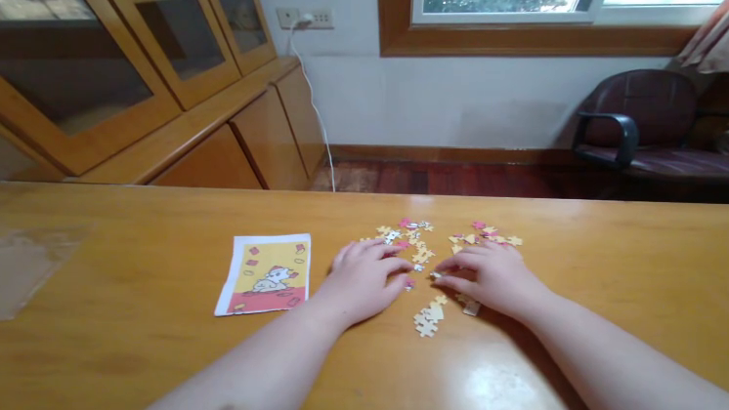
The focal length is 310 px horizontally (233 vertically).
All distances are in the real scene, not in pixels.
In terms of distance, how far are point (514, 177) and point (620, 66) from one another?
0.843 meters

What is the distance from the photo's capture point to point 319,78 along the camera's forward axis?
5.258 ft

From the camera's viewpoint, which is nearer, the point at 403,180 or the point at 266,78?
the point at 266,78

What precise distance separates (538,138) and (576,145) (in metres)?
0.248

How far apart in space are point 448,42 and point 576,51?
1.942 ft

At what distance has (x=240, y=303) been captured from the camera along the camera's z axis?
0.382 meters

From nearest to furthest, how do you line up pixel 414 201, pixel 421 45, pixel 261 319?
pixel 261 319 < pixel 414 201 < pixel 421 45

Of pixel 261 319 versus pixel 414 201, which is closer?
pixel 261 319

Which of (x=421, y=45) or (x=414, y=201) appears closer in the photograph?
(x=414, y=201)

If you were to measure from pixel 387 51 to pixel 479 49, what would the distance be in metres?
0.417

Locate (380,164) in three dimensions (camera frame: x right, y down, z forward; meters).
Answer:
(0.102, -0.331, 1.912)

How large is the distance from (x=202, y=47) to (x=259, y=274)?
1.431m

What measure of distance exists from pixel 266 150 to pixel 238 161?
240mm

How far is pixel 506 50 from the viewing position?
4.531ft

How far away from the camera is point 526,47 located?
1.363 m

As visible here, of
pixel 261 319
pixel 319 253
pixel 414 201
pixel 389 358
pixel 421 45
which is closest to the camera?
pixel 389 358

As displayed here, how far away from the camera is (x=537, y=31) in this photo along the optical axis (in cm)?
130.5

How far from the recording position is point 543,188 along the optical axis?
1.918 m

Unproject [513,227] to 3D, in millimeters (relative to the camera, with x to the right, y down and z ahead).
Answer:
(237, 47, 469)

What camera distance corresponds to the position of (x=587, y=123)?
54.35 inches

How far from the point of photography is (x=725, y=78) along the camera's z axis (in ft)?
4.366

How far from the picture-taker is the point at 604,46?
1.322 meters

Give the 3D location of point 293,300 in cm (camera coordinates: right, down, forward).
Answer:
(-8.7, 15.8, 37.8)
